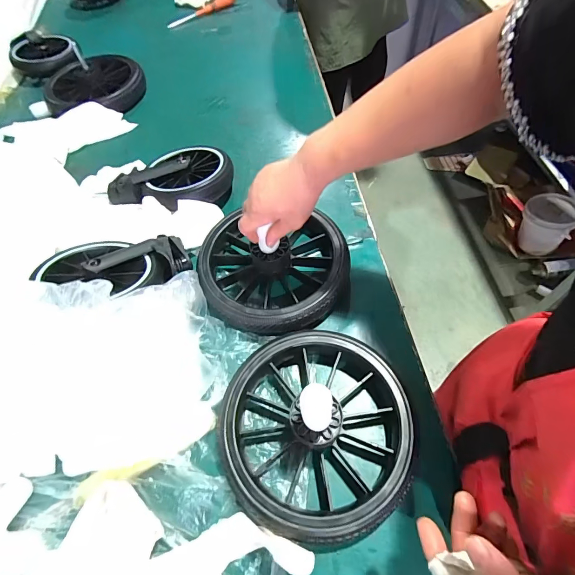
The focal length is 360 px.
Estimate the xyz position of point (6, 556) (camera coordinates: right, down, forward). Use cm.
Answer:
(-29.5, 28.2, 37.8)

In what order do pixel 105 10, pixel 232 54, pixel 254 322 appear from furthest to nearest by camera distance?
pixel 105 10 > pixel 232 54 > pixel 254 322

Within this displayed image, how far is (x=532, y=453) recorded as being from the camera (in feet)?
0.82

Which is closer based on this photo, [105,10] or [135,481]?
[135,481]

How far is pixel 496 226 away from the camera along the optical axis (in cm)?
138.9

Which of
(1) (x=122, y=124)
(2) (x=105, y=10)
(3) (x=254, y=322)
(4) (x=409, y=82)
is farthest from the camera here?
(2) (x=105, y=10)

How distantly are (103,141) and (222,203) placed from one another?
1.106ft

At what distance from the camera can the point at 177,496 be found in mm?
387

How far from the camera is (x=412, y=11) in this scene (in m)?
1.42

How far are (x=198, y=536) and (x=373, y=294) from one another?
1.226 ft

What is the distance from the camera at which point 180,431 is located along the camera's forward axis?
0.45 metres

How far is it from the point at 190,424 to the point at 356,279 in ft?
1.00

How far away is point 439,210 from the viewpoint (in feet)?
4.63

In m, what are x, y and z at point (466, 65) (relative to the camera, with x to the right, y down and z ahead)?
(0.146, -0.181, 0.294)

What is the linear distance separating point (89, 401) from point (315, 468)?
0.30 m

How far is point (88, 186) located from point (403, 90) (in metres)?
0.55

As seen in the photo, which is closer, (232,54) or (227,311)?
(227,311)

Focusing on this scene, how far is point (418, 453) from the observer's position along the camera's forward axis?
0.42 metres

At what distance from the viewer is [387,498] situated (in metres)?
0.37

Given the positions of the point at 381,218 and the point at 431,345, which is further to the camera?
the point at 381,218

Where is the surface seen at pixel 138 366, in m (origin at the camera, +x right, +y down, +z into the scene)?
(-0.199, 0.106, 0.482)

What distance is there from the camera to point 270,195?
0.41 metres
